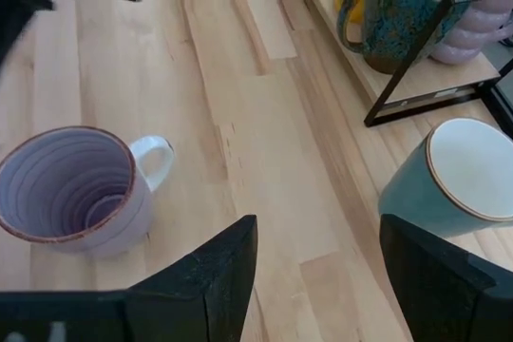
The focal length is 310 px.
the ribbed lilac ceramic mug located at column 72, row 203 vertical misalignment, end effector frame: Down 6.3 cm.
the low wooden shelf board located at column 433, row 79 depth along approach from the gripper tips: 31.4 cm.
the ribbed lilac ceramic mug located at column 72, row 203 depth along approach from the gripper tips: 14.4 cm.
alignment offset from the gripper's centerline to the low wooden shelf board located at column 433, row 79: Right 16.9 cm, then up 3.0 cm.
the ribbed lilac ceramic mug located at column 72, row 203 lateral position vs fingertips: Left 20.3 cm.
